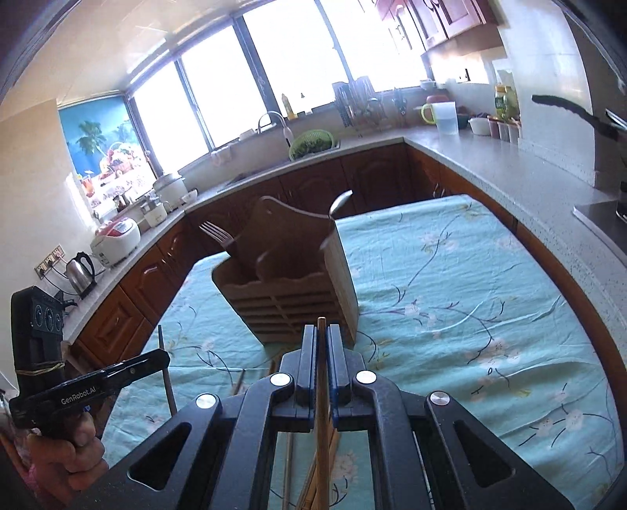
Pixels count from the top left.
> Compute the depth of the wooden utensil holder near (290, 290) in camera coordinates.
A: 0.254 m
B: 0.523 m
A
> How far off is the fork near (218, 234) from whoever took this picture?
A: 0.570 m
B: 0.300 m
B
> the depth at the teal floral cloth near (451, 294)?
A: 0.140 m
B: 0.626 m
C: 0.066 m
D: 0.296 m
D
